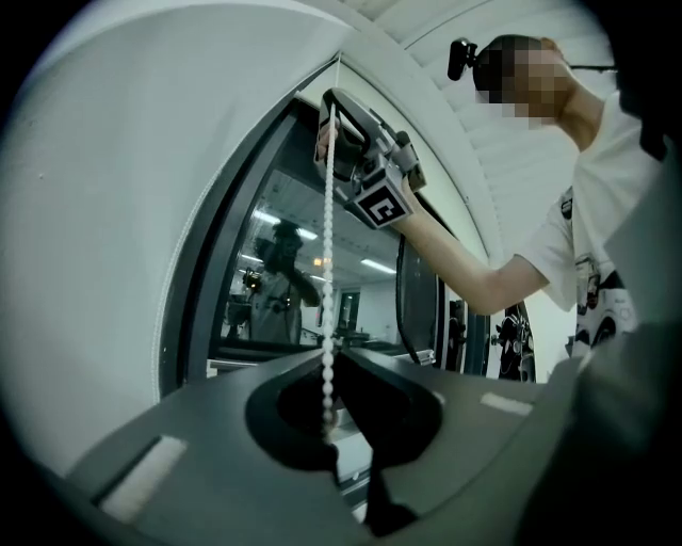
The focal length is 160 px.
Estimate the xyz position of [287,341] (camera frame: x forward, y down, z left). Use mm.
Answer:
(284, 132, 99)

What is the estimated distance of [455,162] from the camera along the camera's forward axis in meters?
0.972

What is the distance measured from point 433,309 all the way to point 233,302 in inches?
27.34

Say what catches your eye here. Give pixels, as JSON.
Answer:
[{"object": "chain", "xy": [327, 236]}]

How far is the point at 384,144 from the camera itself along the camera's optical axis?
0.167 metres

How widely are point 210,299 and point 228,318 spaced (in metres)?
0.051

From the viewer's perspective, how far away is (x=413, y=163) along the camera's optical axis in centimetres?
16.7

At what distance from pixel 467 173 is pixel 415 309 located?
4.506 ft

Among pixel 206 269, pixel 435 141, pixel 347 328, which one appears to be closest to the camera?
pixel 206 269

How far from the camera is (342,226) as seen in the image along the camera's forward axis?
42.1cm

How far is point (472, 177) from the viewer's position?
1053 millimetres

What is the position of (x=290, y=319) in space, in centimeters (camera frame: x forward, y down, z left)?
(29.5, 9.0, 9.4)

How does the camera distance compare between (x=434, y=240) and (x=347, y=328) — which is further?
(x=347, y=328)

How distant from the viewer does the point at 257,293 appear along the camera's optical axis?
10.42 inches

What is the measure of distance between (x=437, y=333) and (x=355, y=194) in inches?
26.16

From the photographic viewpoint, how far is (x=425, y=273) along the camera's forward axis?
622 millimetres

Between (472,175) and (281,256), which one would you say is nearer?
(281,256)

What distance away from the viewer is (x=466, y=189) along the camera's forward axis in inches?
46.66
